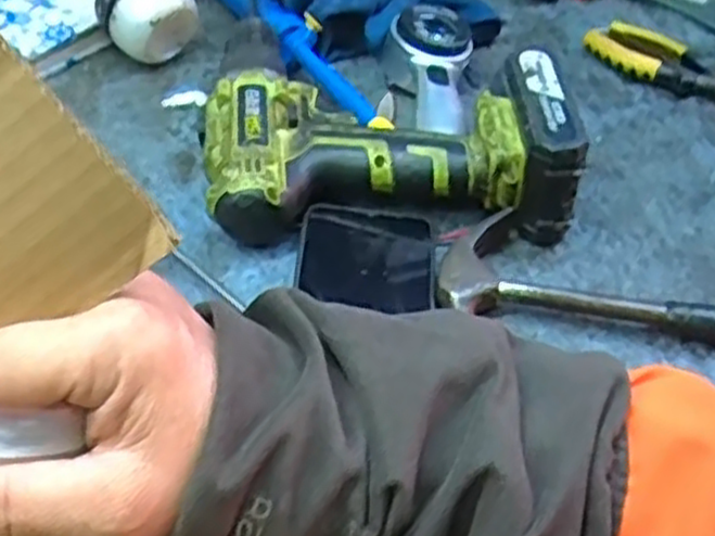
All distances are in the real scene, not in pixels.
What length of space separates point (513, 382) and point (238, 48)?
34.3cm

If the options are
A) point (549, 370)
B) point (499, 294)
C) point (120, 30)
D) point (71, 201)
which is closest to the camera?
point (71, 201)

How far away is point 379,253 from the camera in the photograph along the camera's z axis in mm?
480

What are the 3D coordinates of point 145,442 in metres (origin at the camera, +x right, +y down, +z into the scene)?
(-0.065, 0.054, 0.262)

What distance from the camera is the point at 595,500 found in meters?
0.308

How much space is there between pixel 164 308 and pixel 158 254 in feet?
0.081

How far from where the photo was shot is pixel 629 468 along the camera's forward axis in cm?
31.6

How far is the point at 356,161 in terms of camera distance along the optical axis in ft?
1.597

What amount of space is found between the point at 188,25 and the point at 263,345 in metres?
0.373

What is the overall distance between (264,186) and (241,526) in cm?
22.7

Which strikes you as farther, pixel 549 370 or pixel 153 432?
pixel 549 370

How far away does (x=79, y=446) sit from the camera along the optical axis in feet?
0.894

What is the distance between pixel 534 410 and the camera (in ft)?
1.049

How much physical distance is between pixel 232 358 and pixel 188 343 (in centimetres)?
1.8

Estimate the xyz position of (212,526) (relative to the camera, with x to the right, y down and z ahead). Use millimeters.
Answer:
(-46, 83, 271)

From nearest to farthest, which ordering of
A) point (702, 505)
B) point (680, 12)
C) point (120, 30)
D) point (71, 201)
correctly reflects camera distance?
point (71, 201), point (702, 505), point (120, 30), point (680, 12)

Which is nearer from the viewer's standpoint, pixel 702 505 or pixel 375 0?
pixel 702 505

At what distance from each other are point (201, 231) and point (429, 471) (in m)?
0.254

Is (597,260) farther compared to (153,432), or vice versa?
(597,260)

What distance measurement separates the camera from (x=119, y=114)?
1.920 feet

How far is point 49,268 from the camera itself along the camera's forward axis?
0.263 metres

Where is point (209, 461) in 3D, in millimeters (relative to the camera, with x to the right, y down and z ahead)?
(-46, 61, 266)

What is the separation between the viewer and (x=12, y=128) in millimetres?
245
